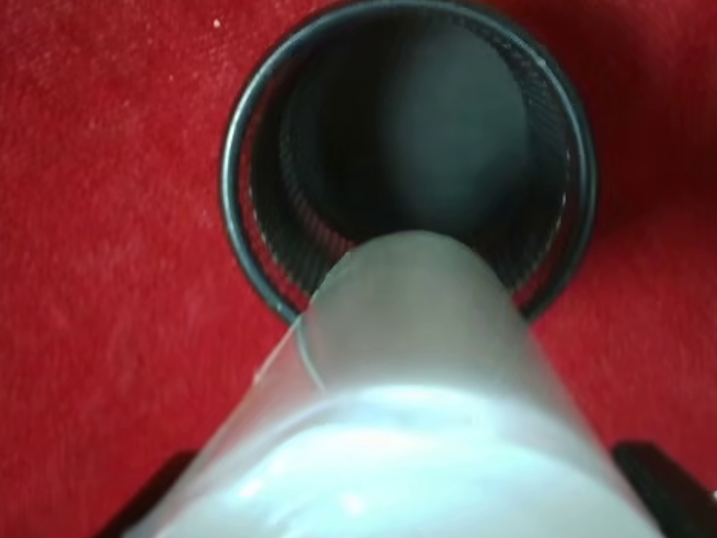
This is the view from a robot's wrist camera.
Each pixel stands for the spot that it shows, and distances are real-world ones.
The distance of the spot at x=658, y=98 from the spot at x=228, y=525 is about 0.258 m.
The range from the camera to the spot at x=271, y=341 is 0.330 m.
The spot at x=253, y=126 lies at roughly 0.220 m from the camera.
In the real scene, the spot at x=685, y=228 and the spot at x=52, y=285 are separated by 0.218 m, point to point.
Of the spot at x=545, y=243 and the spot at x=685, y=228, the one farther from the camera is the spot at x=685, y=228.
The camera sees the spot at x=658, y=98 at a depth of 0.300 m.
